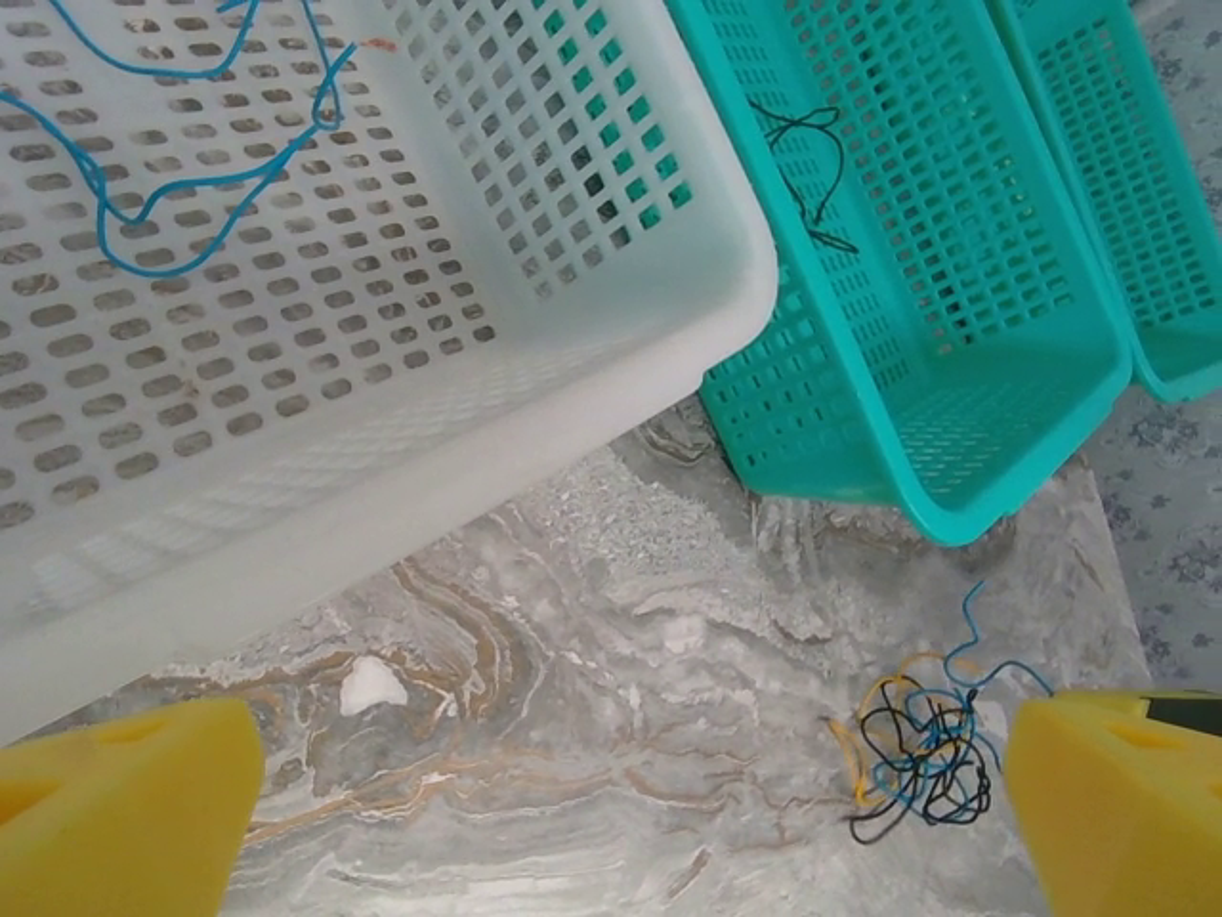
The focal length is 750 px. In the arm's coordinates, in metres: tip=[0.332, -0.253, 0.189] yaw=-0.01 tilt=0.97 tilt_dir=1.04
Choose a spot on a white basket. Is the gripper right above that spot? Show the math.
White basket: at (503, 268)
Where the gripper would land: (297, 736)
Gap right in the picture ≈ 0.048 m
Gap up in the picture ≈ 0.172 m
Picture right, in the arm's axes = (cos(yaw), sin(yaw)) = (cos(-0.01), sin(-0.01)) = (1.000, -0.010)
Picture up, in the arm's axes = (-sin(yaw), cos(yaw)) = (0.010, 1.000)
Move = gap right × picture right + gap up × picture up = 0.048 × (1.000, -0.010) + 0.172 × (0.010, 1.000) = (0.050, 0.172) m
New position = tip + move = (0.332, -0.253) + (0.050, 0.172) = (0.382, -0.081) m
Length of the move = √(0.050² + 0.172²) = 0.179 m
Lined up (within 0.02 m)? 0.179 ≥ 0.02, so no
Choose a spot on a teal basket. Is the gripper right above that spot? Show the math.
Teal basket: at (930, 367)
Where the gripper would land: (297, 736)
Gap right in the picture ≈ 0.341 m
Gap up in the picture ≈ 0.214 m
Picture right, in the arm's axes = (cos(yaw), sin(yaw)) = (cos(-0.01), sin(-0.01)) = (1.000, -0.010)
Picture up, in the arm's axes = (-sin(yaw), cos(yaw)) = (0.010, 1.000)
Move = gap right × picture right + gap up × picture up = 0.341 × (1.000, -0.010) + 0.214 × (0.010, 1.000) = (0.343, 0.211) m
New position = tip + move = (0.332, -0.253) + (0.343, 0.211) = (0.675, -0.042) m
Length of the move = √(0.343² + 0.211²) = 0.403 m
Lined up (within 0.02 m)? 0.403 ≥ 0.02, so no
